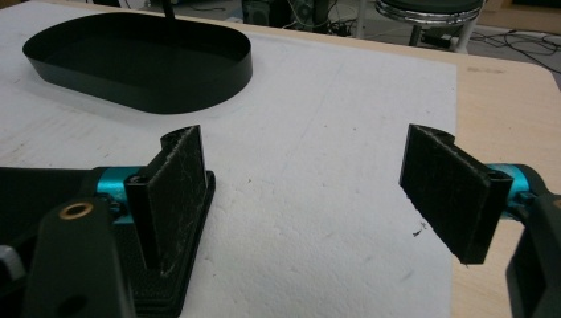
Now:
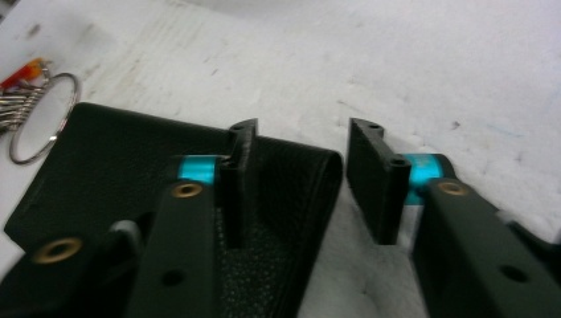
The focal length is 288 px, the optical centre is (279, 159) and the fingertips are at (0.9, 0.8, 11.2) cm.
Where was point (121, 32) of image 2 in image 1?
[0, 122]
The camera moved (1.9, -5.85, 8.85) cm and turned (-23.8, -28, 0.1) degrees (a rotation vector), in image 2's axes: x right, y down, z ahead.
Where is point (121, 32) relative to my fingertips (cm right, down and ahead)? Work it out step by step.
In image 1: (0, 122)
Lens distortion: small
Without the rotation = (0, 122) rotated by (23.8, 28, -0.1) degrees = (179, 14)
Shift in x = 179 - 121 = 58 px
Pixels from centre = 179 - 279 = -100 px
Depth = (focal length * move right - pixels from centre * move ahead) / shift = (288 * 1.9 - (-100) * 8.85) / 58 = (547.2 - (-885)) / 58 = 1432.2 / 58 = 24.7 cm
Right of the camera ≈ -13.8 cm
Down from the camera ≈ -11.0 cm
Offset = (right, down, depth) - fingertips = (-13.8, -11.0, 24.7) - (0.9, 0.8, 11.2) = (-14.7, -11.8, 13.5) cm
Would closing now pinch that exact spot? no
